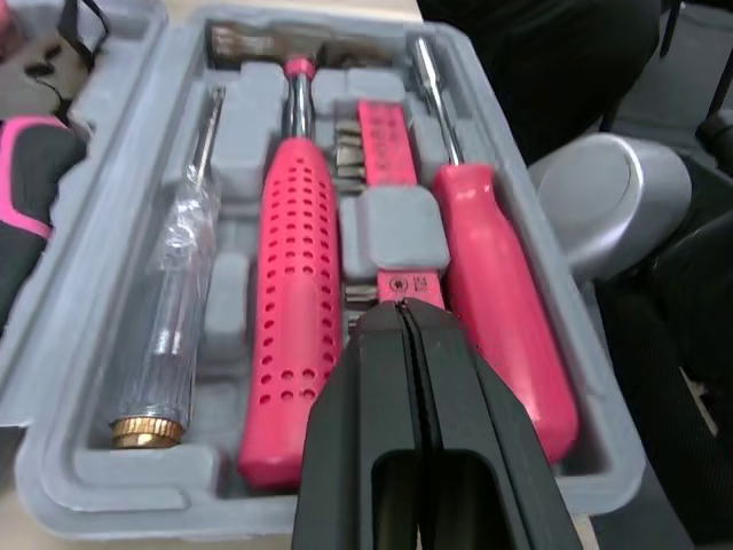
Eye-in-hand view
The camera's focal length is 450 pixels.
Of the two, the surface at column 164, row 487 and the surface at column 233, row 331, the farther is the surface at column 233, row 331.
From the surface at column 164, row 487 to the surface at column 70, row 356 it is 3.5 cm.
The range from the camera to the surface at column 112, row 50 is 16.5 cm.
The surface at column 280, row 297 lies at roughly 11.0 cm from the camera.
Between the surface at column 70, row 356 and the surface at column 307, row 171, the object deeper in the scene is the surface at column 307, row 171.
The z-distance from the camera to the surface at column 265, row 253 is 11.9 cm.
